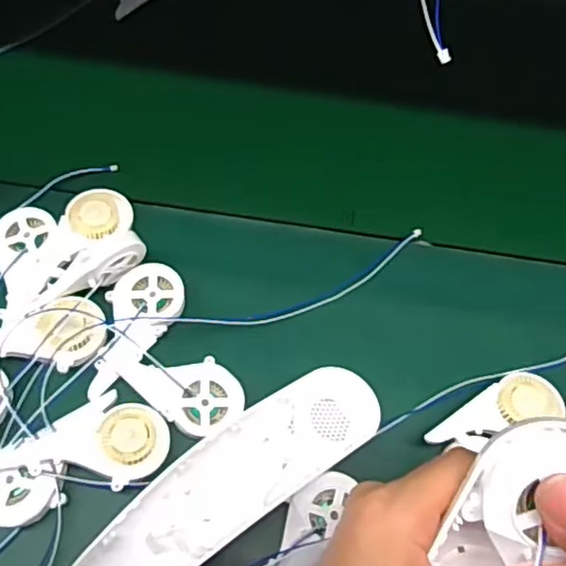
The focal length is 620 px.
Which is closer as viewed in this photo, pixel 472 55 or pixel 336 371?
pixel 336 371

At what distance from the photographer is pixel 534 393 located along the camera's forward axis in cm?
38.6

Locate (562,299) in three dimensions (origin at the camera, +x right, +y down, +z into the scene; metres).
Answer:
(0.201, 0.012, 0.446)

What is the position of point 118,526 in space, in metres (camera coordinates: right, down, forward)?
(-0.085, 0.125, 0.317)

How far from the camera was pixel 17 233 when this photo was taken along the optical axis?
1.373 feet

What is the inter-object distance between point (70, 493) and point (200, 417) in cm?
8.6

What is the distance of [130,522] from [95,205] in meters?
0.219

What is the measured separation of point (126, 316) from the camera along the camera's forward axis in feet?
1.292

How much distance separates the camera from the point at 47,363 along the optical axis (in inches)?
14.95

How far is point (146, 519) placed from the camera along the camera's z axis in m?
0.320

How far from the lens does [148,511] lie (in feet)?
1.052

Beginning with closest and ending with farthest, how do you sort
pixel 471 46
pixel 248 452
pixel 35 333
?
pixel 248 452 → pixel 35 333 → pixel 471 46

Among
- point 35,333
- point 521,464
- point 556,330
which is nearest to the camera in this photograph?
point 521,464

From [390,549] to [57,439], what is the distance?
0.219 m

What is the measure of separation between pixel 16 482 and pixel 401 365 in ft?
0.805

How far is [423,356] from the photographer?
1.373 feet

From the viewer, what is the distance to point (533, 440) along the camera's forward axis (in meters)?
0.214

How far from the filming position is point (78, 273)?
15.53 inches

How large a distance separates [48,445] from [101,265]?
113 millimetres

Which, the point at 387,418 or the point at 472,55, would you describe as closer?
the point at 387,418

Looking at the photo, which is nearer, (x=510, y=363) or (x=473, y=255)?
(x=510, y=363)

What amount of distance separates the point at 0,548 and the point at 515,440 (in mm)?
290

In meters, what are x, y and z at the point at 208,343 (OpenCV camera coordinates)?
(-0.048, 0.039, 0.401)
